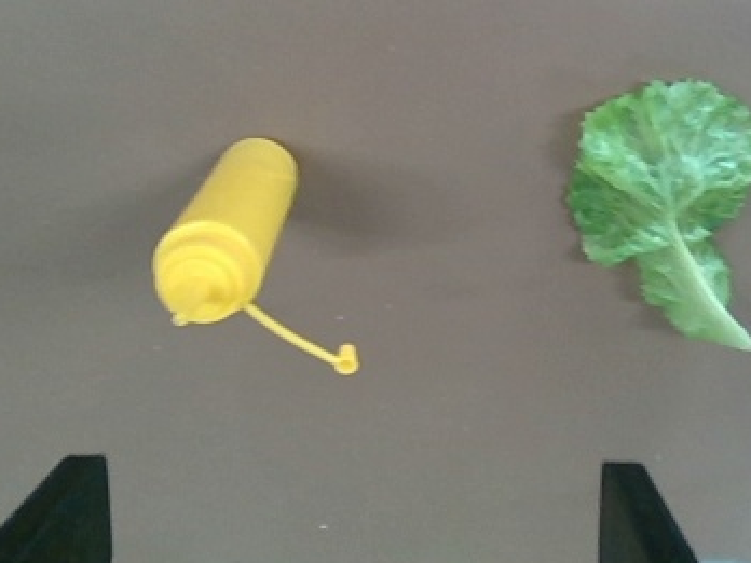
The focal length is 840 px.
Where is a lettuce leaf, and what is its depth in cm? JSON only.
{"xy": [663, 173], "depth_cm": 48.6}
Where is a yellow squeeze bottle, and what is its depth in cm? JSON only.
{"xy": [212, 257], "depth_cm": 36.1}
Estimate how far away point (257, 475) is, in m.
0.58
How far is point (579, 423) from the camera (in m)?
0.57
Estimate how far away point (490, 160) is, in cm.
50.2
